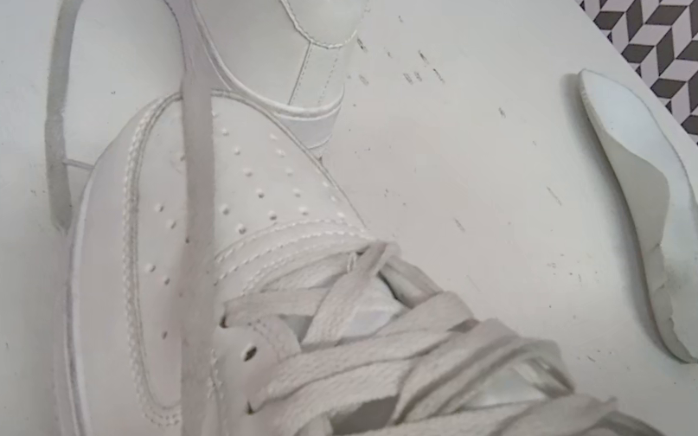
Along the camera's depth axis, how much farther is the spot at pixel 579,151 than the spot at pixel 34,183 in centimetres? 24.1 centimetres.
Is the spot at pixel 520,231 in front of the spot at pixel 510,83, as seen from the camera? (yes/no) yes
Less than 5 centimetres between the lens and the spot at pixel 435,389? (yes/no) no
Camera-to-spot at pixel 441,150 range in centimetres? Close to 41.0 centimetres.
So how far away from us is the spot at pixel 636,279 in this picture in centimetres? Around 41.9 centimetres.
